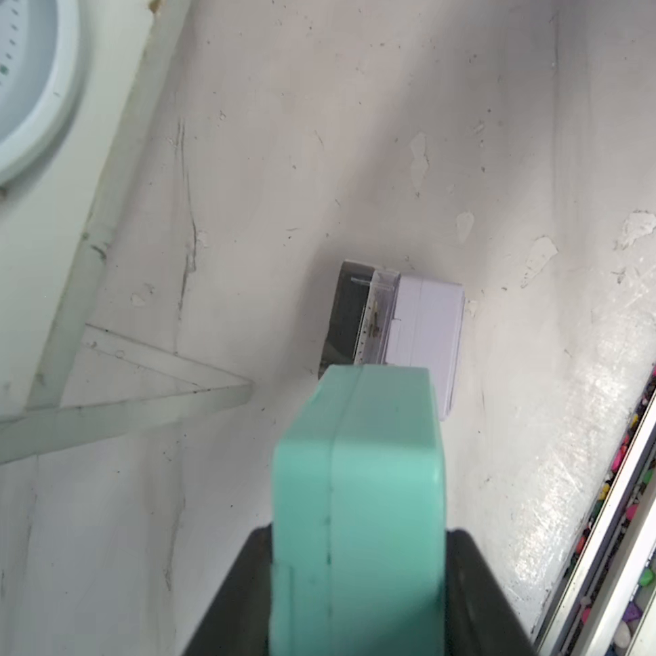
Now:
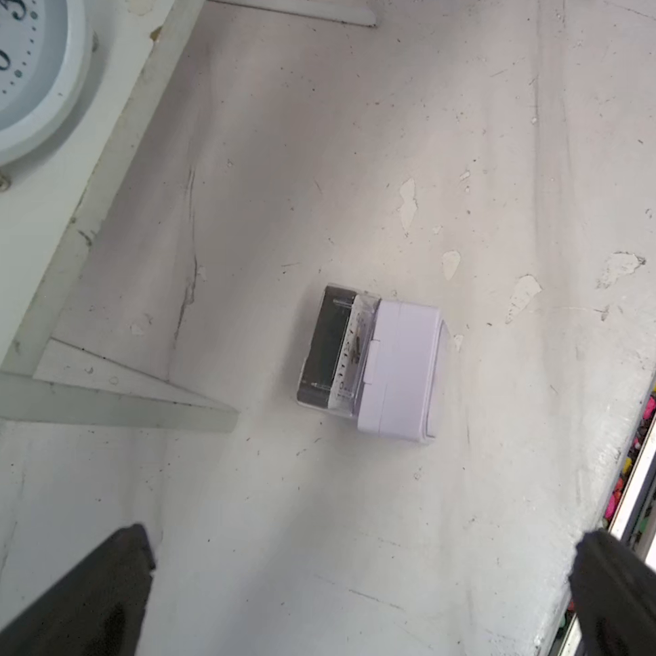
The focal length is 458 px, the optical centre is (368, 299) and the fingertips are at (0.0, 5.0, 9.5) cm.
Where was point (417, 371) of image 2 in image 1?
[440, 350]
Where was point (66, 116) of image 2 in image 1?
[65, 116]
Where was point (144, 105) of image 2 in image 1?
[148, 92]
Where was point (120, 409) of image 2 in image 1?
[144, 413]
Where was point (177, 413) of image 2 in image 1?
[197, 401]
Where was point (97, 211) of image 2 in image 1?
[109, 220]
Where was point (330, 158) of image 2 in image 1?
[332, 109]
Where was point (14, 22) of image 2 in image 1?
out of view
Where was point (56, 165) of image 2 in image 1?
[56, 168]
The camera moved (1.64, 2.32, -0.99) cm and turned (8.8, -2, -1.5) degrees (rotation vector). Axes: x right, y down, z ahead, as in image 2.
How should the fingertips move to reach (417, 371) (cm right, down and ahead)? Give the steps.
Match in image 1: (440, 350)
Lens distortion: small
With the camera's turn undone = (440, 350) rotated by (-8.8, 2, 1.5) degrees = (457, 426)
Shift in y = 426 - 371 = 55 px
Pixels from centre = 426 - 299 = 127 px
Depth = (focal length * move down - pixels from centre * move ahead) / shift = (458 * 2.32 - 127 * (-0.99)) / 55 = (1062.56 - (-125.73)) / 55 = 1188.29 / 55 = 21.6 cm
Right of the camera ≈ 2.3 cm
Down from the camera ≈ 3.2 cm
Offset = (right, down, depth) - fingertips = (2.3, 3.2, 21.6) - (0.0, 5.0, 9.5) = (2.3, -1.8, 12.1) cm
Between the fingers? no
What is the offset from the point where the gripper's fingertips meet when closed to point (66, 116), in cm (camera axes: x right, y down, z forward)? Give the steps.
Match in image 1: (65, 116)
Lens distortion: small
With the camera's turn undone = (65, 116) rotated by (-8.8, 2, 1.5) degrees = (105, 189)
Shift in y = 189 - 116 = 73 px
Pixels from centre = 189 - 299 = -110 px
Depth = (focal length * move down - pixels from centre * move ahead) / shift = (458 * 2.32 - (-110) * (-0.99)) / 73 = (1062.56 - 108.9) / 73 = 953.66 / 73 = 13.1 cm
Right of the camera ≈ -8.7 cm
Down from the camera ≈ -4.9 cm
Offset = (right, down, depth) - fingertips = (-8.7, -4.9, 13.1) - (0.0, 5.0, 9.5) = (-8.7, -9.9, 3.6) cm
Between the fingers? no
